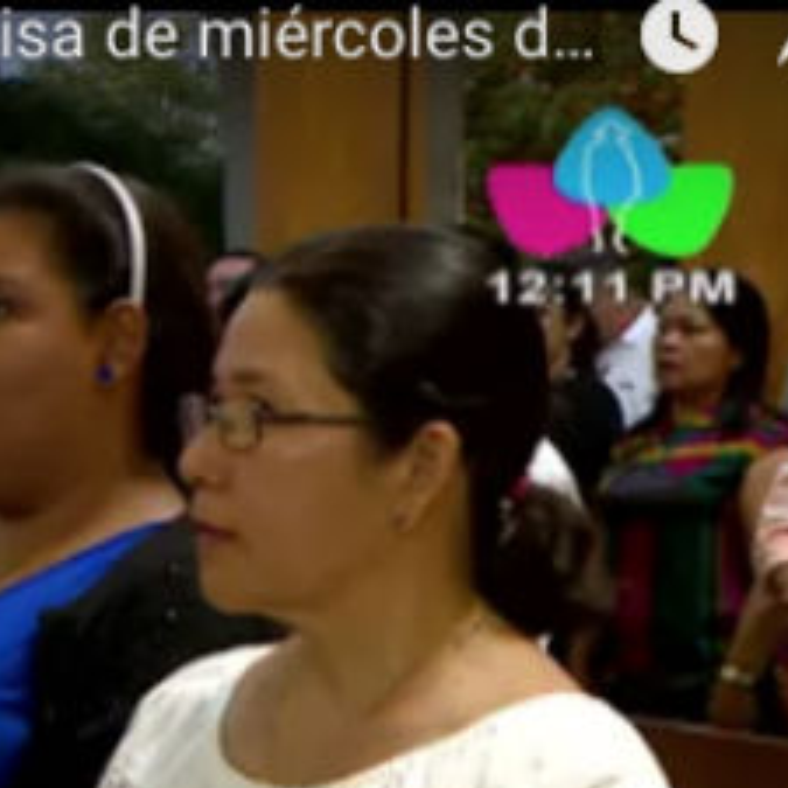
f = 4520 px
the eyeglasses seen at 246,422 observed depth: 3.07 m.
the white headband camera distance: 3.30 m.
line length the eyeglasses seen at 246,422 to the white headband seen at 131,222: 0.29 m.
